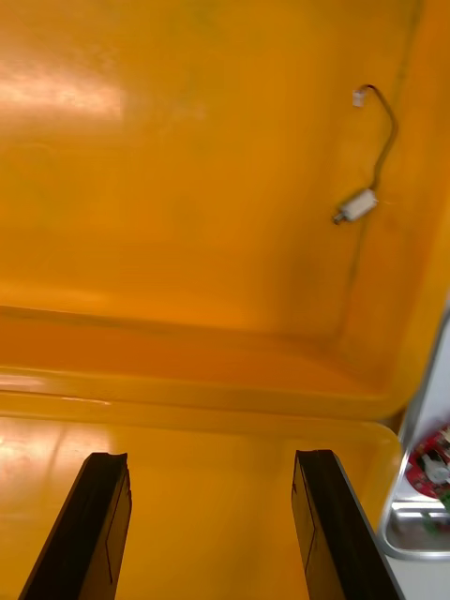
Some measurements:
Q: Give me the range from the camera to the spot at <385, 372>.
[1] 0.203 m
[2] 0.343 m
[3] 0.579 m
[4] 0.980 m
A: [1]
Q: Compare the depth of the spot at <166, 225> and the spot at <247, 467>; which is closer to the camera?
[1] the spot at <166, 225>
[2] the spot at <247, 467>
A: [1]
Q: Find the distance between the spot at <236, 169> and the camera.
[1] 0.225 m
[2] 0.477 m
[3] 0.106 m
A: [1]
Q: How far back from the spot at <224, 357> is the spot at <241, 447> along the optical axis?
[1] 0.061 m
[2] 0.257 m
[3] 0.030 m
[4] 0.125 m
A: [1]
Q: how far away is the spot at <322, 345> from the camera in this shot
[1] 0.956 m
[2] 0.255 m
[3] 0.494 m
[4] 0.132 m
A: [2]
